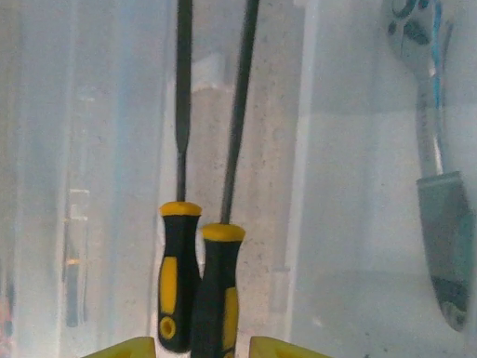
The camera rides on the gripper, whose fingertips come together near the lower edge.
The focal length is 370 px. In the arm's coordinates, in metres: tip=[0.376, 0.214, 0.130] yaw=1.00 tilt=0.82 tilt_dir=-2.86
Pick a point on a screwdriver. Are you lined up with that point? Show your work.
Screwdriver: at (215, 316)
Spot straight below the gripper: (350, 294)
Gap right in the image ~ -0.020 m
Gap up in the image ~ 0.001 m
Image right, in the arm's axes = (cos(yaw), sin(yaw)) = (cos(1.00), sin(1.00)) = (0.540, 0.841)
Image up, in the arm's axes = (-sin(yaw), cos(yaw)) = (-0.841, 0.540)
Move = gap right * image right + gap up * image up = -0.020 * (0.540, 0.841) + 0.001 * (-0.841, 0.540) = (-0.012, -0.016) m
Target = tip + move = (0.376, 0.214) + (-0.012, -0.016) = (0.364, 0.198) m
Distance to move = sqrt((-0.012)**2 + (-0.016)**2) = 0.02000 m
Lined up (within 0.02 m)? 0.02000 >= 0.02, so no
